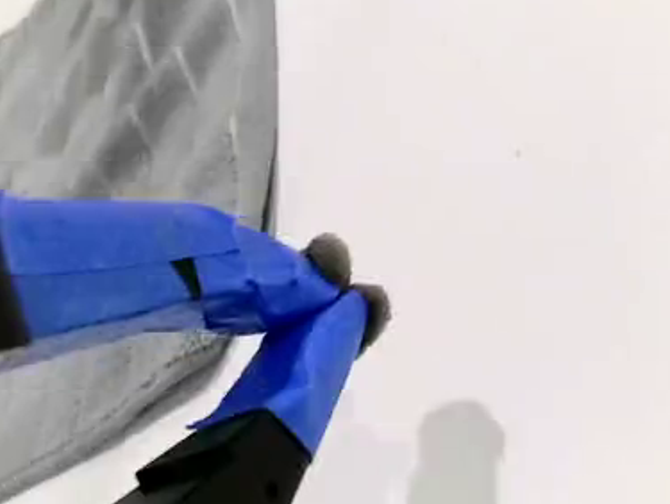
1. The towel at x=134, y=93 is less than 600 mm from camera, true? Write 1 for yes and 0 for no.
1
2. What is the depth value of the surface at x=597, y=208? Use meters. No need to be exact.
around 0.17 m
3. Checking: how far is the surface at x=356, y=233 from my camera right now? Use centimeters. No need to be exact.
around 22 cm
